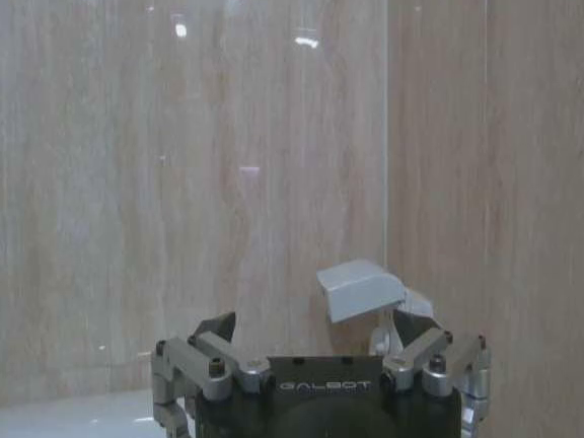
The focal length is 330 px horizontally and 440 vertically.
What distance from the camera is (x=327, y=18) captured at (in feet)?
1.86

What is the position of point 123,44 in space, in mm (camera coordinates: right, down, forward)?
(-262, -203, 517)

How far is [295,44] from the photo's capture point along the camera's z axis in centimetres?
55.6

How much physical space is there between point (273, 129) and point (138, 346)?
0.33 metres

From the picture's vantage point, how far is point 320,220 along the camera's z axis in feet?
1.80

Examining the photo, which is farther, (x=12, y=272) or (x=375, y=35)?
(x=375, y=35)

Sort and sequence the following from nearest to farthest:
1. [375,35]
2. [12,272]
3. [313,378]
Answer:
[313,378]
[12,272]
[375,35]

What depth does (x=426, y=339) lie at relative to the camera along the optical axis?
0.15 metres

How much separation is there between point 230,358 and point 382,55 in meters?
0.54

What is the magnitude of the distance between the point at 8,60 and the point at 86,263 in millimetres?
249

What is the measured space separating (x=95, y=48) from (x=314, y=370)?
1.782 ft

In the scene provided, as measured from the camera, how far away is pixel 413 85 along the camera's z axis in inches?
19.17

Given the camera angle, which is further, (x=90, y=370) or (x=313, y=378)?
(x=90, y=370)

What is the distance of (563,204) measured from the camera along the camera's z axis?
25.4 centimetres

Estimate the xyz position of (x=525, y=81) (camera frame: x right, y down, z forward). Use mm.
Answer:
(211, -93, 289)

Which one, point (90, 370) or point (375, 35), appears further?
point (375, 35)

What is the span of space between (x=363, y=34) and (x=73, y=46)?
18.26 inches

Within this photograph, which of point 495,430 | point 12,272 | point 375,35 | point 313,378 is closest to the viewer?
point 313,378

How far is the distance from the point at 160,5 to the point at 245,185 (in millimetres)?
252

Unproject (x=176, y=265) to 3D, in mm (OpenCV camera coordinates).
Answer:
(-179, 54, 515)

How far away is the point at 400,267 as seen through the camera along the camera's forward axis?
51.6cm

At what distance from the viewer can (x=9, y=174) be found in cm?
48.8

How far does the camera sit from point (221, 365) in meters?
0.13
